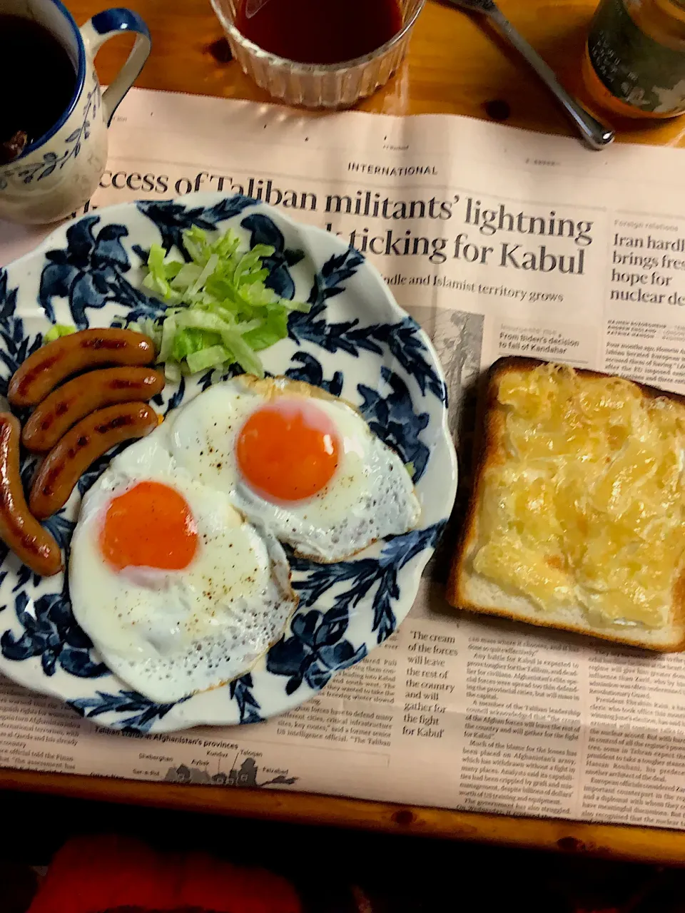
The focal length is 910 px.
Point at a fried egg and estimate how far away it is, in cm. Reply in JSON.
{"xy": [173, 578], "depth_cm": 38.5}
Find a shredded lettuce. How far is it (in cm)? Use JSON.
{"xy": [214, 305], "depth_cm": 40.0}
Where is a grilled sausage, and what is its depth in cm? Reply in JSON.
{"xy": [75, 359], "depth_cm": 38.5}
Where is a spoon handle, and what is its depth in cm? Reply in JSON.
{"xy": [551, 82], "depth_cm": 42.7}
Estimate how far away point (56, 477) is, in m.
0.375
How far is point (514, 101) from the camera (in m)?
0.434
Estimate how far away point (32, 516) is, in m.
0.377
